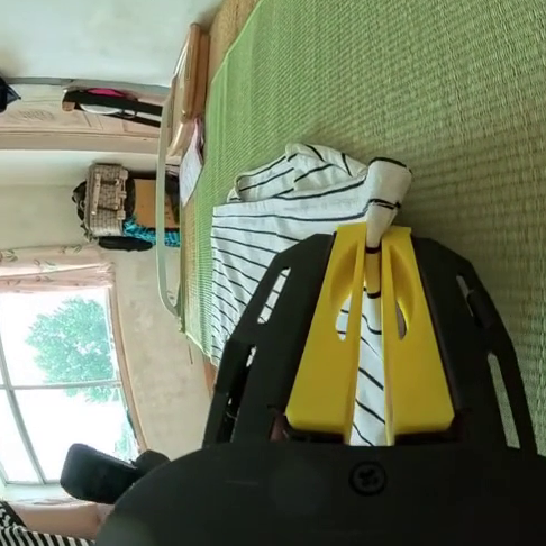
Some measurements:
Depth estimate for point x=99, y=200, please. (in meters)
around 2.80 m
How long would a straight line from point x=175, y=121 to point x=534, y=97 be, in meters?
around 1.38 m
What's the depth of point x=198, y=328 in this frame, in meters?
around 1.25 m
